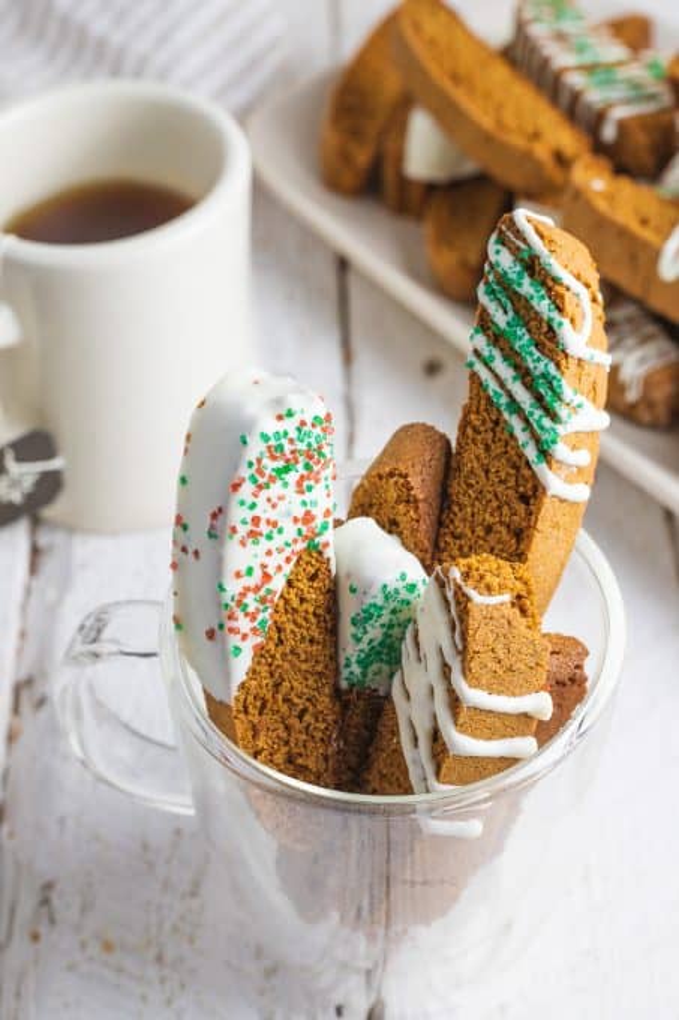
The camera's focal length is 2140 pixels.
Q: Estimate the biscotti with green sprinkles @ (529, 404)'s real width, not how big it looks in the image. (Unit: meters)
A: Approx. 0.028 metres
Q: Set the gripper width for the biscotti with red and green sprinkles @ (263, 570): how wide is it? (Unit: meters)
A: Approx. 0.032 metres
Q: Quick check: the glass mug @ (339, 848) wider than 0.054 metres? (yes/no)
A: Yes
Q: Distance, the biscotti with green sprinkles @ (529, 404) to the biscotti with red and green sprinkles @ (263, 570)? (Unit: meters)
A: Approx. 0.067 metres
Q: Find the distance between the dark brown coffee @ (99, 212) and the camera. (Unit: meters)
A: Approx. 0.666 metres
